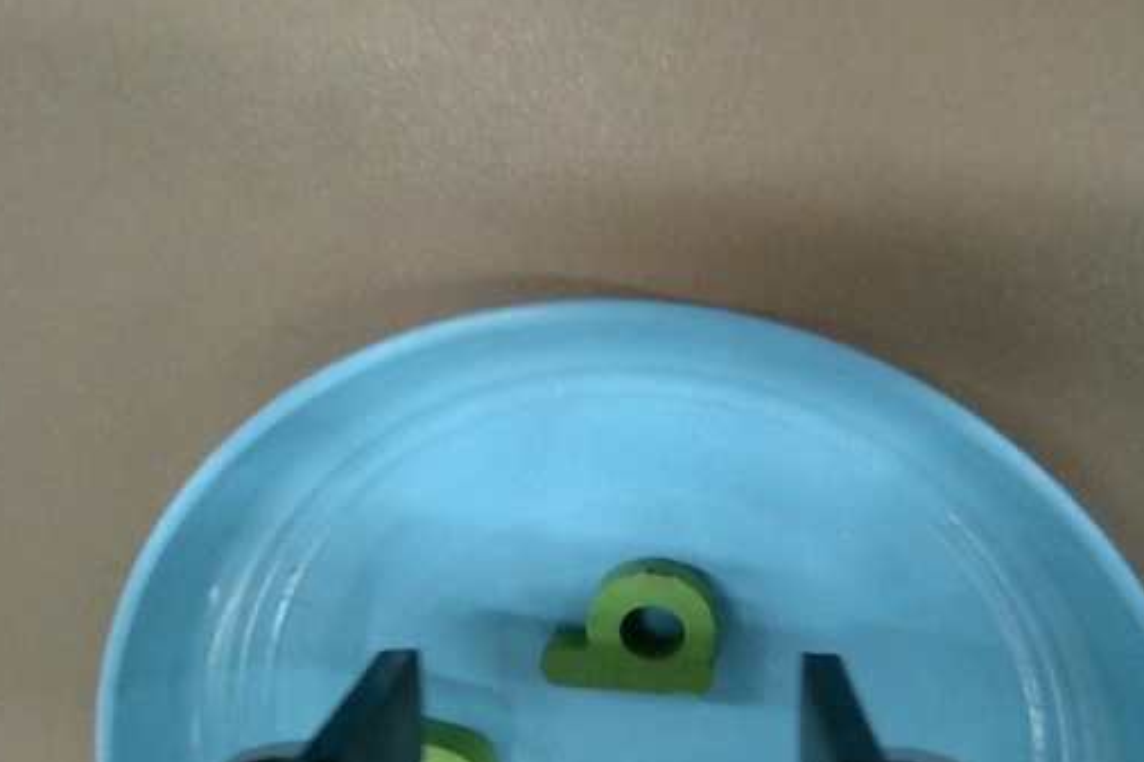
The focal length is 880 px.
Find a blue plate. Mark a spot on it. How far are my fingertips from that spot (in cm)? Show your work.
Where the fingertips would meet: at (607, 721), depth ≈ 16.4 cm
Blue plate: at (437, 498), depth ≈ 16.8 cm
Forward = object depth - fingertip depth = 16.8 - 16.4 = 0.4 cm
Right of the fingertips ≈ -3.3 cm
Down from the fingertips ≈ -4.1 cm
Distance = √(forward² + right² + down²) = √(0.4² + (-3.3)² + (-4.1)²) = 5.3 cm
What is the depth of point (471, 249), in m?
0.162
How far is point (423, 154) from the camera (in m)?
0.159
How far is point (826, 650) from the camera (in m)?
0.169
